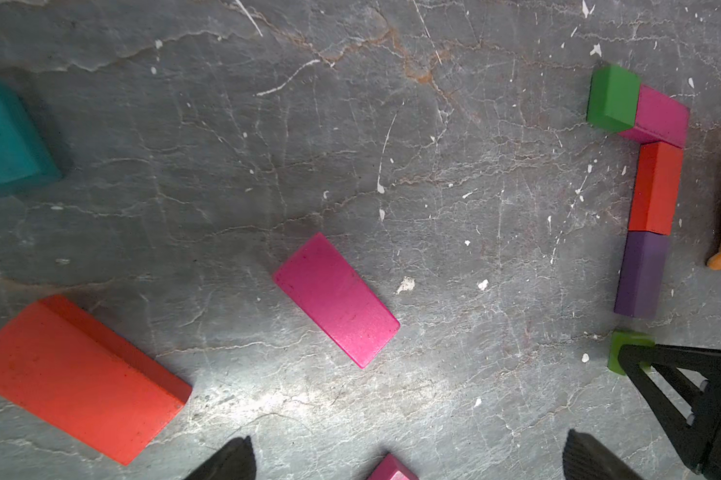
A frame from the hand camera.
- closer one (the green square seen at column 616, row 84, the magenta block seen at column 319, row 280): The magenta block
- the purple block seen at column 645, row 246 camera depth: 0.236 m
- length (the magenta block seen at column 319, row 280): 0.060 m
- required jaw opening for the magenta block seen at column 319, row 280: 0.028 m
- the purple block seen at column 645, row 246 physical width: 0.030 m
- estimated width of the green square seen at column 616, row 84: 0.032 m
